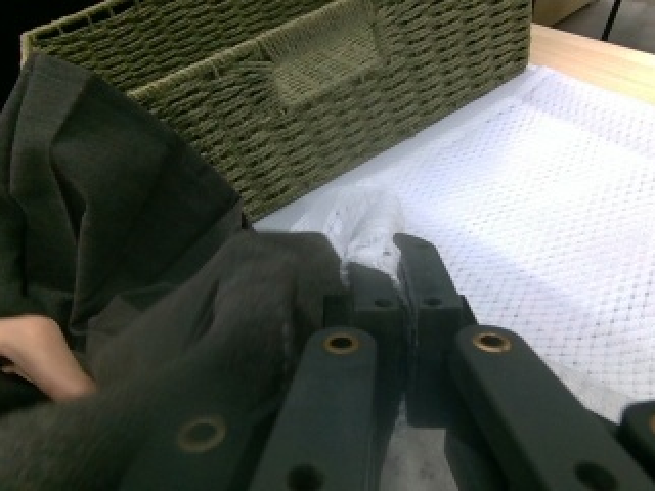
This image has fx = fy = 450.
Prompt: The white mat at (633,205) — depth? Answer in a sentence.
Response: The white mat at (633,205) is at a depth of 0.262m.

Prompt: how far between the surface at (551,359) and the white mat at (633,205)
Answer in a sentence.
Response: The distance from the surface at (551,359) to the white mat at (633,205) is 0.120m.

Prompt: Need depth of the surface at (596,197) from the camera. Answer in a sentence.
Response: The surface at (596,197) lies at roughly 0.274m from the camera.

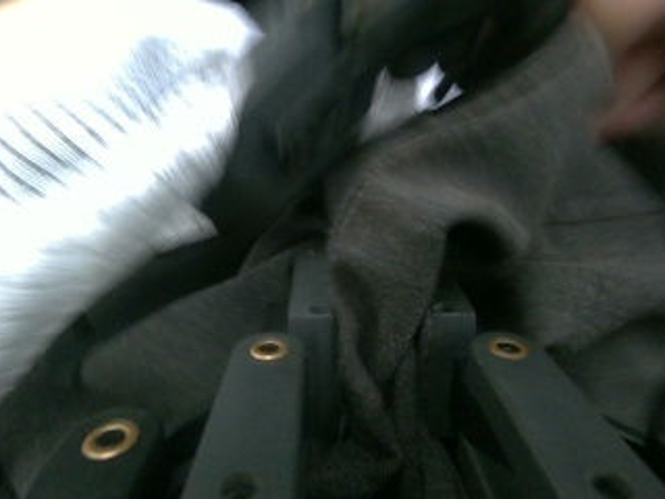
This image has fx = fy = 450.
Prompt: The dark fabric at (389,258) — depth? Answer in a sentence.
Response: The dark fabric at (389,258) is at a depth of 0.078m.

Prompt: how far between the surface at (215,458) and the dark fabric at (389,258)
Answer in a sentence.
Response: The distance from the surface at (215,458) to the dark fabric at (389,258) is 0.042m.

Prompt: Need depth of the surface at (391,337) from the camera. Answer in a sentence.
Response: The surface at (391,337) lies at roughly 0.077m from the camera.

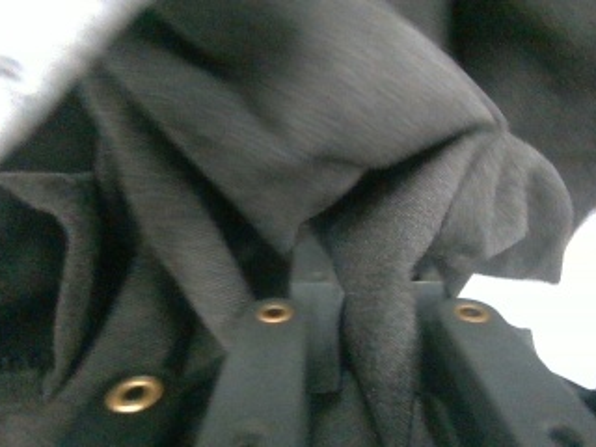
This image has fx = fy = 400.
Prompt: The surface at (416,69) — depth? Answer in a sentence.
Response: The surface at (416,69) is at a depth of 0.078m.

Prompt: how far between the dark cloth at (326,151) and the surface at (399,92)
Answer in a sentence.
Response: The distance from the dark cloth at (326,151) to the surface at (399,92) is 0.018m.

Prompt: Need depth of the surface at (399,92) from the camera. Answer in a sentence.
Response: The surface at (399,92) lies at roughly 0.077m from the camera.

